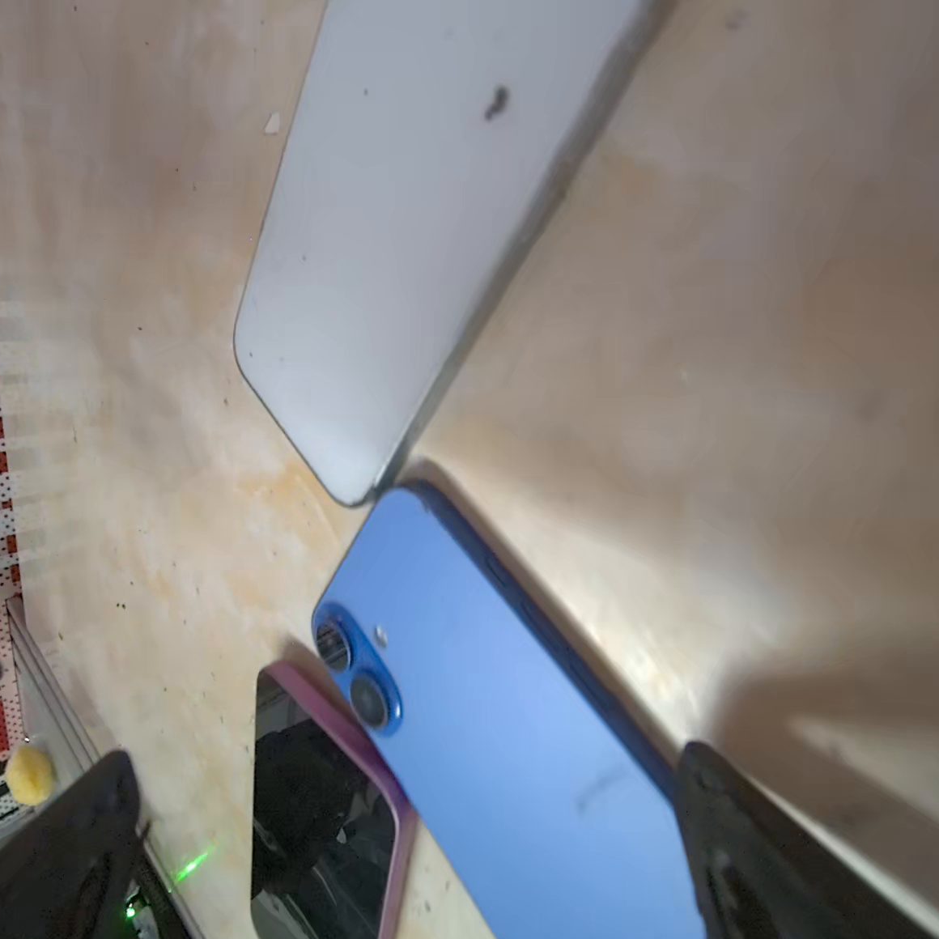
Q: What's the distance between the gripper's fingertips and the pink-edged phone at (x=332, y=807)? Roughly is fine. Write numbers in words.
A: Ten centimetres
Q: How far off are the gripper fingertips from the white phone at (x=456, y=103)? Roughly is fine. Write numbers in words.
A: Twelve centimetres
Q: Test item: indicate whether the blue phone at (x=531, y=774) is located left or right of the gripper.
A: Right
